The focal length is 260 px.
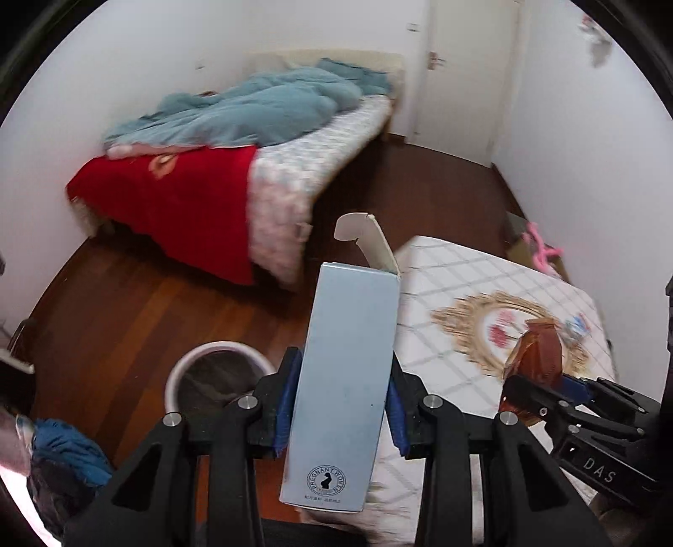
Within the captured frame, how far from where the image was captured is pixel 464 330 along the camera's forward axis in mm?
380

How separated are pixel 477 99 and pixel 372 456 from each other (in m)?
2.699

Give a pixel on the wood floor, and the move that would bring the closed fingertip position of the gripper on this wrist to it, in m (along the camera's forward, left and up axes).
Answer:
[139,303], offset (0.721, 0.844, -0.039)

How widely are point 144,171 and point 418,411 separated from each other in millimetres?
1046

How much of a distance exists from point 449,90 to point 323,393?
263.2cm

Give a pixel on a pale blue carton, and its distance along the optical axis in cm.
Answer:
(345,378), 8.7 cm

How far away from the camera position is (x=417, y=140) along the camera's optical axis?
219.0 cm

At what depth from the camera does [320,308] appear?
9.0 cm

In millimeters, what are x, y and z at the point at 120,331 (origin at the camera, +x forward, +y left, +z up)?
(758, 889, -184)

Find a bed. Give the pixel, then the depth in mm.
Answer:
(252, 168), 609 mm

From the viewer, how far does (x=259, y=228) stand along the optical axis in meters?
0.672

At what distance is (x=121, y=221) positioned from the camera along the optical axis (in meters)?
0.874

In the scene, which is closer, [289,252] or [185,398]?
[185,398]

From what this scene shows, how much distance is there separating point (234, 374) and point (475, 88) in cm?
271.0

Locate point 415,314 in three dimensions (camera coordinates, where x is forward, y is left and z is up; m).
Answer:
(0.397, -0.122, -0.045)

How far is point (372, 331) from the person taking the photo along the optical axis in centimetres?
9.0

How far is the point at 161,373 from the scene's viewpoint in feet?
2.253

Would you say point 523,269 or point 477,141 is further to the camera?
point 477,141

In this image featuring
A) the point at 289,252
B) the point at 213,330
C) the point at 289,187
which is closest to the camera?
the point at 289,187

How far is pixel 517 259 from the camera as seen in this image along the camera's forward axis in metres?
1.014
